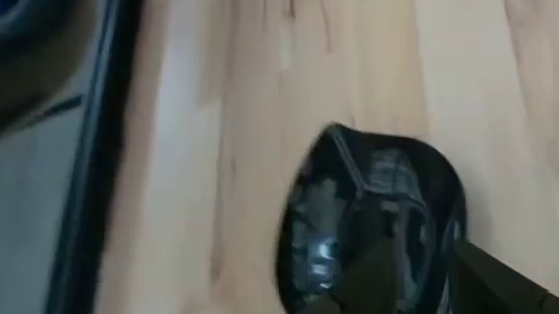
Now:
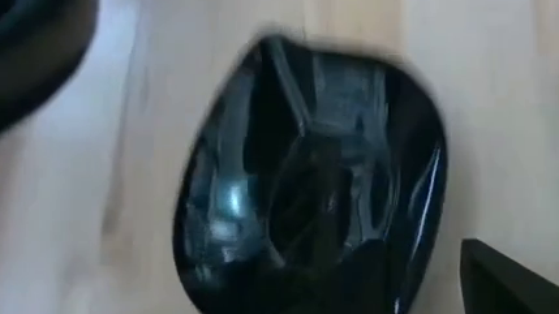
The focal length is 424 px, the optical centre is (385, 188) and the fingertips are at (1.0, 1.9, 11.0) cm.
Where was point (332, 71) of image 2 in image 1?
[378, 147]
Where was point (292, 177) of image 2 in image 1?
[355, 227]
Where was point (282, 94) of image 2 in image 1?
[343, 166]
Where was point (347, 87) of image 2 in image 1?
[389, 159]
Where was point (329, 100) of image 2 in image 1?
[376, 169]
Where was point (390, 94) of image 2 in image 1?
[421, 162]
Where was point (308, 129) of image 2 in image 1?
[363, 191]
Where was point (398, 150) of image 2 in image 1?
[434, 207]
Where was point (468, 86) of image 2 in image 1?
[480, 153]
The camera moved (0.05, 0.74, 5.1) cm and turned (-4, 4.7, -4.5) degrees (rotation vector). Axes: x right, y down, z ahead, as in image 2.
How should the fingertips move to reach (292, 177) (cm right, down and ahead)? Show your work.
Match in image 1: (355, 227)
Lens distortion: small
Corrected for the turn = (355, 227) rotated by (4, -4.7, 4.5) degrees = (318, 194)
Shift in x = 318 - 292 = 26 px
Pixels from centre = 318 - 385 = -67 px
Depth = (focal length * move right - pixels from centre * move ahead) / shift = (424 * 0.05 - (-67) * 5.1) / 26 = (21.2 - (-341.7)) / 26 = 362.9 / 26 = 14.0 cm
Right of the camera = (x - centre x) * depth / focal length = (292 - 385) * 14.0 / 424 = -3.1 cm
Down from the camera = (y - centre y) * depth / focal length = (177 - 188) * 14.0 / 424 = -0.4 cm
From the fingertips = (right, down, depth) - fingertips = (-3.1, -0.4, 14.0) - (1.0, 1.9, 11.0) = (-4.1, -2.3, 3.0) cm
Would closing now pinch that exact spot? no
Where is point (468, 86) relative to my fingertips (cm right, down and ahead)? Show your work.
Match in image 1: (480, 153)
Lens distortion: small
Corrected for the turn = (480, 153) rotated by (4, -4.7, 4.5) degrees = (448, 130)
Shift in y = 130 - 86 = 44 px
Pixels from centre = 130 - 188 = -58 px
Depth = (focal length * move down - pixels from centre * move ahead) / shift = (424 * 0.74 - (-58) * 5.1) / 44 = (313.76 - (-295.8)) / 44 = 609.56 / 44 = 13.9 cm
Right of the camera = (x - centre x) * depth / focal length = (468 - 385) * 13.9 / 424 = 2.7 cm
Down from the camera = (y - centre y) * depth / focal length = (86 - 188) * 13.9 / 424 = -3.3 cm
From the fingertips = (right, down, depth) - fingertips = (2.7, -3.3, 13.9) - (1.0, 1.9, 11.0) = (1.7, -5.2, 2.9) cm
Would closing now pinch that exact spot? no
